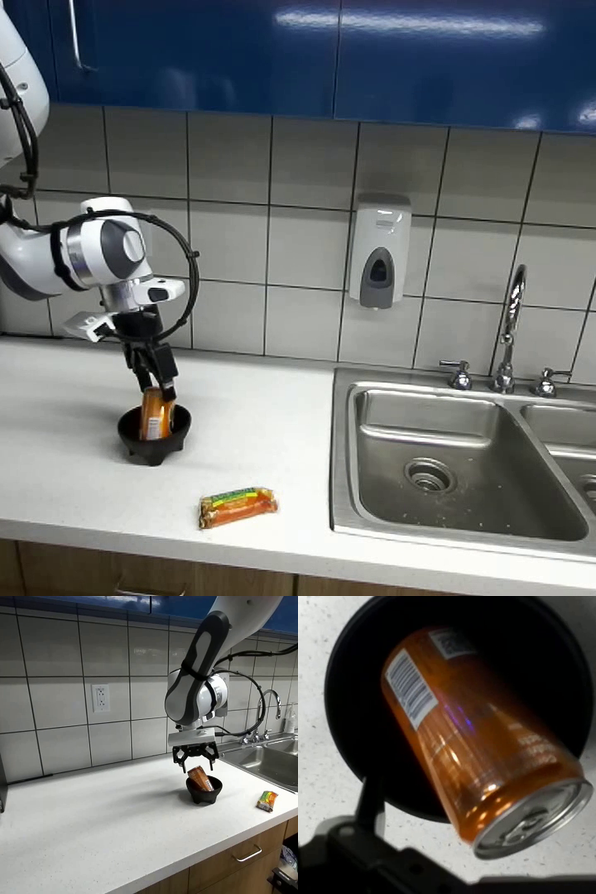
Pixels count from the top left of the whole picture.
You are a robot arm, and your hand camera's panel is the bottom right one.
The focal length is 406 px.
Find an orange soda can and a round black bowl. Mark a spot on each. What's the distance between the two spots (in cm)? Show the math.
Orange soda can: pixel (483, 736), depth ~ 15.0 cm
Round black bowl: pixel (355, 698), depth ~ 20.0 cm
Offset in the image plane ~ 5.8 cm
Depth offset = 20.0 - 15.0 = 5.0 cm
Total distance = sqrt(offset in the image plane**2 + depth offset**2) = sqrt(5.8**2 + 5.0**2) = 7.7 cm
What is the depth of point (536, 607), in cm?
15.2
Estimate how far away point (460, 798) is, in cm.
14.9
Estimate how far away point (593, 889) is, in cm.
9.4
